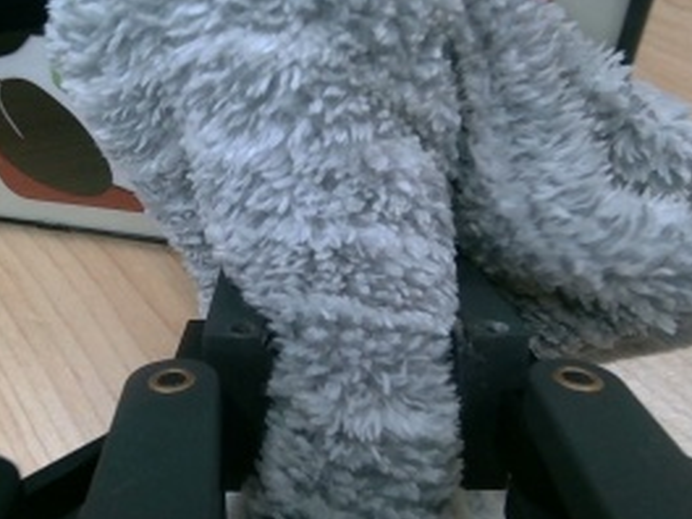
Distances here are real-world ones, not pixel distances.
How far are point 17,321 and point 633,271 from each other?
0.174 metres

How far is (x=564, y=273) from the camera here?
3.38 inches

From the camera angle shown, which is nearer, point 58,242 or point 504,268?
point 504,268

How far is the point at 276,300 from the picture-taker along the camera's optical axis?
0.259ft

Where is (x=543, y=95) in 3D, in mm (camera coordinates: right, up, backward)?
(27, 23, -81)

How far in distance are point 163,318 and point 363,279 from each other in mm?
107

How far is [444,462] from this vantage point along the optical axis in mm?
77

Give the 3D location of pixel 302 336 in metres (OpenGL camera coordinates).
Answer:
(-0.006, -0.011, -0.077)

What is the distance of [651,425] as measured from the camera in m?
0.066

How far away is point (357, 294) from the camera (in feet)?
0.252

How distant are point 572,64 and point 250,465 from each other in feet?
0.234

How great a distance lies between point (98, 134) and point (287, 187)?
3.1 centimetres

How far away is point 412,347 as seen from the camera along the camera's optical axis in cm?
7.7

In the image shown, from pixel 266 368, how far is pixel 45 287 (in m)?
0.133

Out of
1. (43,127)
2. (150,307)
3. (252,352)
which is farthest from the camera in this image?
(150,307)

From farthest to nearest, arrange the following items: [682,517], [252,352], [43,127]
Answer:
[43,127], [252,352], [682,517]

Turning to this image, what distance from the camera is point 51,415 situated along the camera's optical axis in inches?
6.43

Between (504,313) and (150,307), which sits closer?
(504,313)

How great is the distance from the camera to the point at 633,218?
0.274ft

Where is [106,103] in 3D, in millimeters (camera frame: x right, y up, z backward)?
(-35, 23, -80)

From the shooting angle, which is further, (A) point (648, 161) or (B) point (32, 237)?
(B) point (32, 237)

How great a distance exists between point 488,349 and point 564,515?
0.069 ft

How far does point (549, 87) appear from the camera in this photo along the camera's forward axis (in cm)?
8.0
